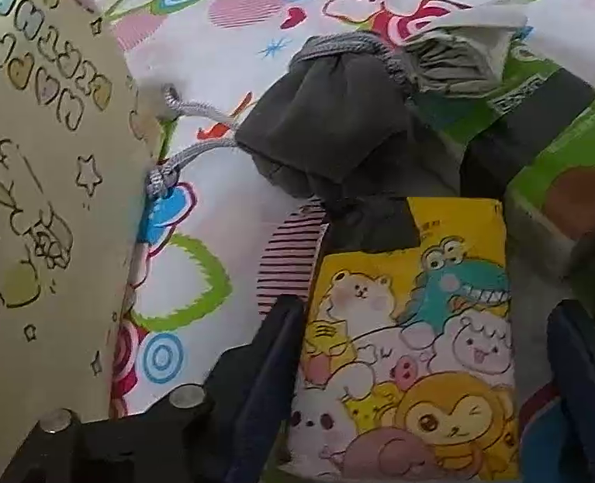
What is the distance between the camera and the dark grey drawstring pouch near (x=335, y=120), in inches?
5.3
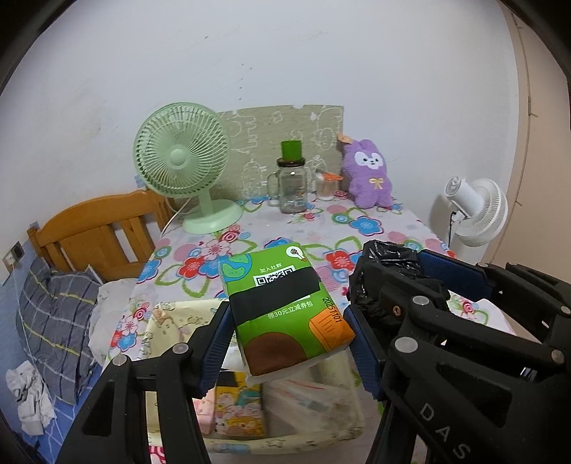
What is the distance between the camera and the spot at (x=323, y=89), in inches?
20.1
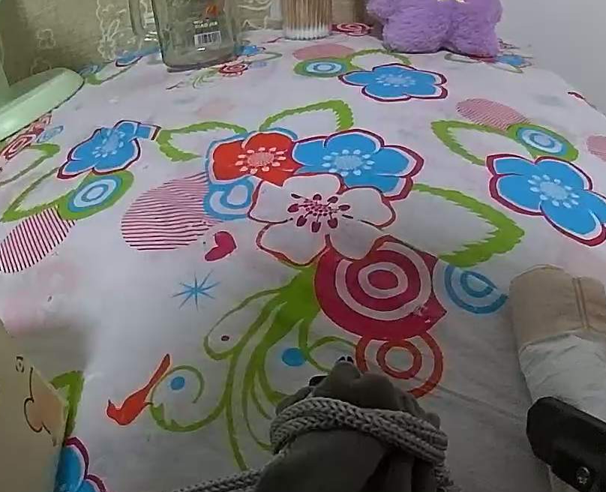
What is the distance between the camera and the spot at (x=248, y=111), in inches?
12.6
